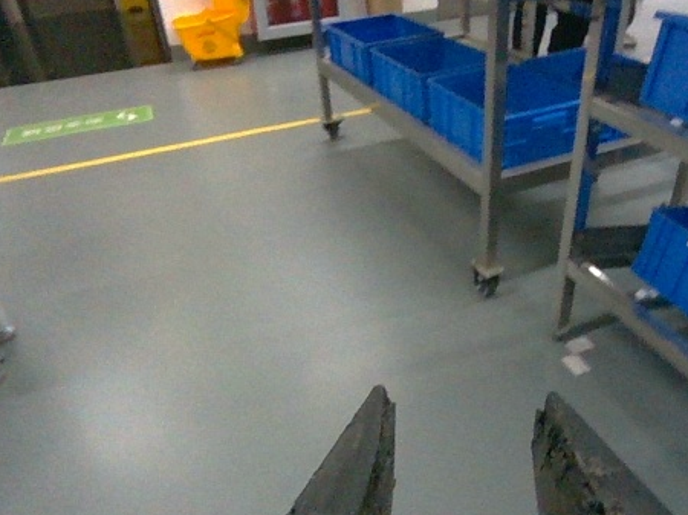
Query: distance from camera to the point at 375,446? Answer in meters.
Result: approximately 0.08 m
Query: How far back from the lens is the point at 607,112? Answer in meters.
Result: approximately 1.23 m
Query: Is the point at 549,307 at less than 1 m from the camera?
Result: no
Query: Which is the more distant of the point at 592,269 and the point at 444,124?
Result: the point at 444,124
